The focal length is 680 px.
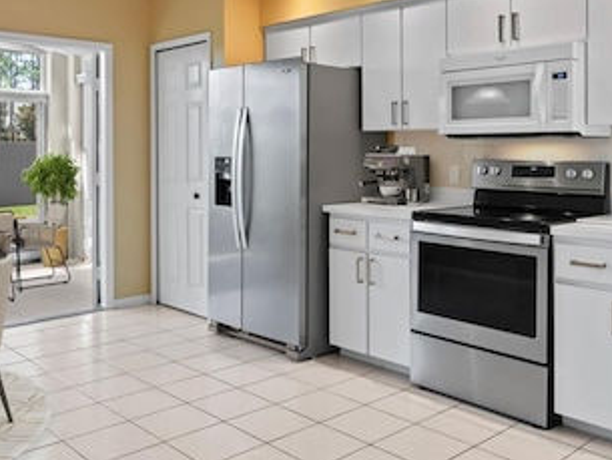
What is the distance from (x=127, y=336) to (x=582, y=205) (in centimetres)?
328

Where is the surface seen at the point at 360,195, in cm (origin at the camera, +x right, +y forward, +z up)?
(38, 471, 24)

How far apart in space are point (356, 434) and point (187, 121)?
322cm

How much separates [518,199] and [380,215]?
0.80m

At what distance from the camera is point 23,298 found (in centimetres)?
647

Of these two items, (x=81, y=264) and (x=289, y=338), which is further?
(x=81, y=264)

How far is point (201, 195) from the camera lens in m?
5.54

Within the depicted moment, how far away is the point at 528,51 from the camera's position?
3.47 metres

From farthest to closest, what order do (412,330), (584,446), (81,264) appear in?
(81,264) → (412,330) → (584,446)

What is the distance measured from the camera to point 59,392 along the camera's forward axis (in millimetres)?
3938

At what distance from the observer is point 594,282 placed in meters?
3.11

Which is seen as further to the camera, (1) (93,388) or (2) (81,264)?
(2) (81,264)

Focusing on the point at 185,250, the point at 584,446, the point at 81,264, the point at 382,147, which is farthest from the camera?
the point at 81,264

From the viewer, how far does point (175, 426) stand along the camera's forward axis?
11.3 feet

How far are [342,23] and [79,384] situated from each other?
9.34ft

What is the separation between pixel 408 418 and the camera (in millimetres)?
3522

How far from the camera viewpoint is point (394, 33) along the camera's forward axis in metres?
4.26

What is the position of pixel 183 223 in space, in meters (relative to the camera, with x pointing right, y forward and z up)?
(-1.03, 5.77, 0.06)

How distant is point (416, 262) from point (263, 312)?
1.29m

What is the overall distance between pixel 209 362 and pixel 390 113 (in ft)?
6.51

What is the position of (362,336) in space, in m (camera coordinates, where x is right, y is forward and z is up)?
(0.35, 4.31, -0.65)

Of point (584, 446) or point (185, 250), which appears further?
point (185, 250)

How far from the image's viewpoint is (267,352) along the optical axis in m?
4.71
